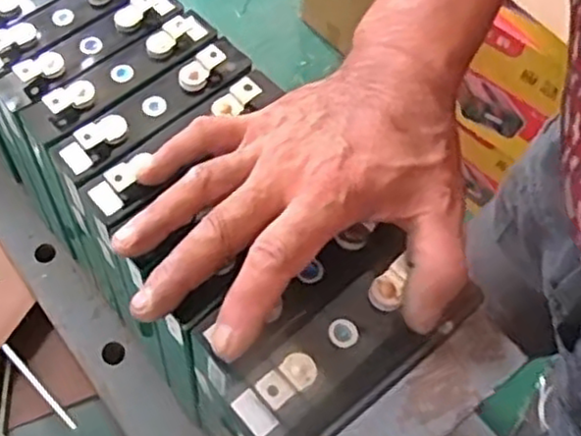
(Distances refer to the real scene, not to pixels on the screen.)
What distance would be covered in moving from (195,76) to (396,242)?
0.153 meters

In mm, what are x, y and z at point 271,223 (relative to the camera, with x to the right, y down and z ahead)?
(-9, 2, 328)

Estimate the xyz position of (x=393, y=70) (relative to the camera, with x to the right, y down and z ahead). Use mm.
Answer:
(51, -74, 351)

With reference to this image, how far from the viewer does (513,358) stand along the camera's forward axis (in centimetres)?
35.2

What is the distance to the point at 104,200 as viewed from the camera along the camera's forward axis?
37.4cm

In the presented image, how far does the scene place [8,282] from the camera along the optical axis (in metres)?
0.612

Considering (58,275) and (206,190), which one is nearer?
(206,190)

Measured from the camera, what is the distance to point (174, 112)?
40.3 cm

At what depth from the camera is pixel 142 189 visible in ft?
1.208

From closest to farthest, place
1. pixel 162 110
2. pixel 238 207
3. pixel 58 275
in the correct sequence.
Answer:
pixel 238 207
pixel 162 110
pixel 58 275

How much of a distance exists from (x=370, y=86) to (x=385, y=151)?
0.120ft

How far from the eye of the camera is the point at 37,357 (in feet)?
2.099

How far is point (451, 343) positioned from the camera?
0.353m

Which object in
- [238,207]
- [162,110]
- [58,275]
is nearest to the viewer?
[238,207]

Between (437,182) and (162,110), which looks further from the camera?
(162,110)

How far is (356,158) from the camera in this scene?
334 millimetres

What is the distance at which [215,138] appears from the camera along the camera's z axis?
36.4cm

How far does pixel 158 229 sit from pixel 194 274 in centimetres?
3.0

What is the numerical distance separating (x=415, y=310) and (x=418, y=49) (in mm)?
127

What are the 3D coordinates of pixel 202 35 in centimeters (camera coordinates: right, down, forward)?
(-5.6, -11.7, 43.3)

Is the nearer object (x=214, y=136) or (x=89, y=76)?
(x=214, y=136)

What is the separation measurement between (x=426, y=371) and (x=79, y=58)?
267 millimetres

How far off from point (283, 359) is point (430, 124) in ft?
0.437
